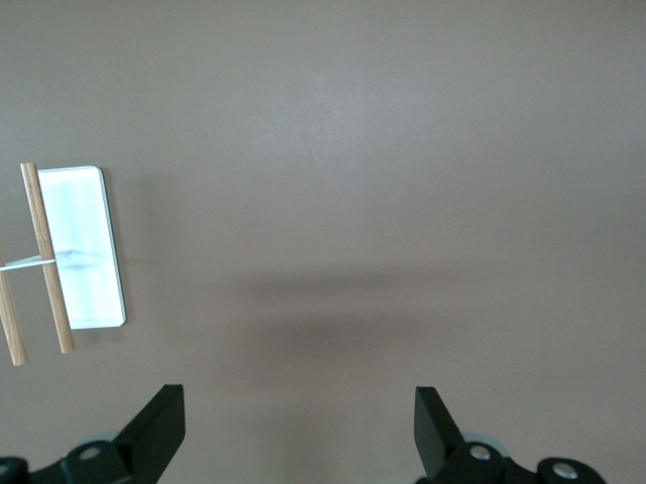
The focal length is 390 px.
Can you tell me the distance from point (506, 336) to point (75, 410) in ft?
2.27

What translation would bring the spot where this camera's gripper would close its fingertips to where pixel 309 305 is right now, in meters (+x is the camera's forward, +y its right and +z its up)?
(0.421, -0.015, -0.025)

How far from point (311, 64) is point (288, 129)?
0.303ft

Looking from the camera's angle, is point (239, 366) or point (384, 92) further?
point (239, 366)

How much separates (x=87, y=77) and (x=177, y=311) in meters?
0.36

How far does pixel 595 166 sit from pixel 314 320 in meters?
0.45

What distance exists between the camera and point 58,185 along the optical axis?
1.855 feet

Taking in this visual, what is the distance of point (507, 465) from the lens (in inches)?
3.95

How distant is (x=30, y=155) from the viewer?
0.56m

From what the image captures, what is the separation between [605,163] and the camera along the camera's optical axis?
0.54m

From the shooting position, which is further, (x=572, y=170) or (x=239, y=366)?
(x=239, y=366)

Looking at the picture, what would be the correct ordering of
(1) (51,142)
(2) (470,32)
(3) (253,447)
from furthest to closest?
(3) (253,447)
(1) (51,142)
(2) (470,32)

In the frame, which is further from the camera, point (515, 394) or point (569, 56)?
point (515, 394)

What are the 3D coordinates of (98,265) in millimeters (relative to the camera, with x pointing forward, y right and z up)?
(583, -342, -29)

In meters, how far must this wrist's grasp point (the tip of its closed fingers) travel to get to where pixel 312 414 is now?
0.49

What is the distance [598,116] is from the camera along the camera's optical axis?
1.726 feet

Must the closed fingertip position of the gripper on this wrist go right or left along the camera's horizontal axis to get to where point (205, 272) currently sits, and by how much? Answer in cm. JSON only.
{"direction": "left", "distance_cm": 17.0}

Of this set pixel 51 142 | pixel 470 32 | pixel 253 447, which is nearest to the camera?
pixel 470 32

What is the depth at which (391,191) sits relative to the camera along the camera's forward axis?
553mm

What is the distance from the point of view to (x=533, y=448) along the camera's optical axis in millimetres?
610

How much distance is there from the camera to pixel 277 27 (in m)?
0.52

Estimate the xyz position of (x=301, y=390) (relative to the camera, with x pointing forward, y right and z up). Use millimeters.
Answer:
(609, -39, -225)

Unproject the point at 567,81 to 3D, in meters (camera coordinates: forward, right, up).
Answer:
(0.520, 0.324, 0.222)

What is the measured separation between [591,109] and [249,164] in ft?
1.56

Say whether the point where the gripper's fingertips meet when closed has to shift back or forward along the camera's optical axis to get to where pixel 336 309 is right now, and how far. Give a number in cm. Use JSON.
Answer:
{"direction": "forward", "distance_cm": 42.1}

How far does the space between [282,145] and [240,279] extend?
0.20 metres

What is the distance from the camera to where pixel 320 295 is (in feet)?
1.91
